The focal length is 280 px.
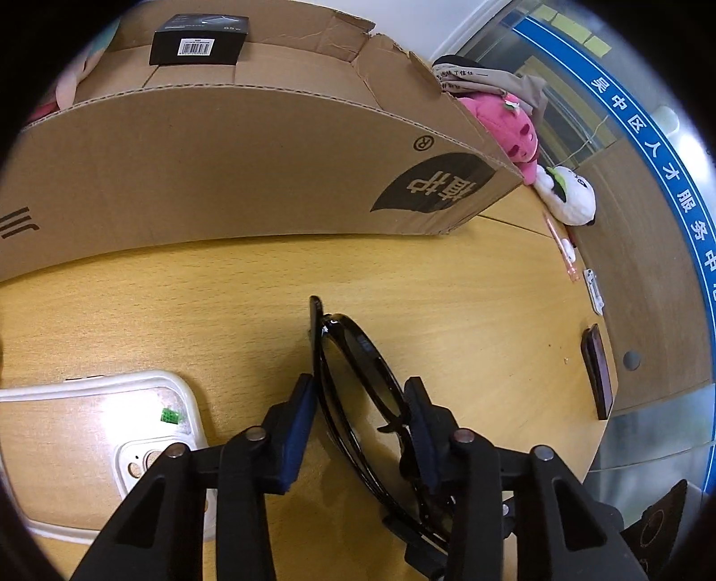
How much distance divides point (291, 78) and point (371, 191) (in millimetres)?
205

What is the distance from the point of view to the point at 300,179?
0.102 meters

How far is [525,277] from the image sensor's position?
284 millimetres

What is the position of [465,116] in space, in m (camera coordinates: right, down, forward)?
(0.089, -0.160, 0.173)

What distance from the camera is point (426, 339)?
0.583 feet

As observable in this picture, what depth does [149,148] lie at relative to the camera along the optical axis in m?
0.057

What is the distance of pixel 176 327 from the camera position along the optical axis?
103 millimetres

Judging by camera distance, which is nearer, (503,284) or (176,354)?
(176,354)

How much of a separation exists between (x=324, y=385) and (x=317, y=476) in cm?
4.8

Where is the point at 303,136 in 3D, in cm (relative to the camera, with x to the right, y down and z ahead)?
(-1.9, -6.0, 8.1)

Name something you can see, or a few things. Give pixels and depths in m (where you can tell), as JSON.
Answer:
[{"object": "black carton", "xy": [196, 40]}, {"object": "sunglasses", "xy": [358, 380]}, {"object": "table", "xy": [470, 304], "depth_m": 0.213}, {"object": "box", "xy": [223, 170], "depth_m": 0.082}, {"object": "plush toy", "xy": [67, 85]}]

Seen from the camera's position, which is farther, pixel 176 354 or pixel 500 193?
pixel 500 193

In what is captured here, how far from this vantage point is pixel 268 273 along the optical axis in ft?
0.439

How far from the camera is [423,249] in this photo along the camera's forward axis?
0.677ft

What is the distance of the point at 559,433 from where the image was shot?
22.7 cm

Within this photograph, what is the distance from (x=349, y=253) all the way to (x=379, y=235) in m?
0.032

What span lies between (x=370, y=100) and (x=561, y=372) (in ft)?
1.295

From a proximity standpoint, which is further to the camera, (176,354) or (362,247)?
(362,247)
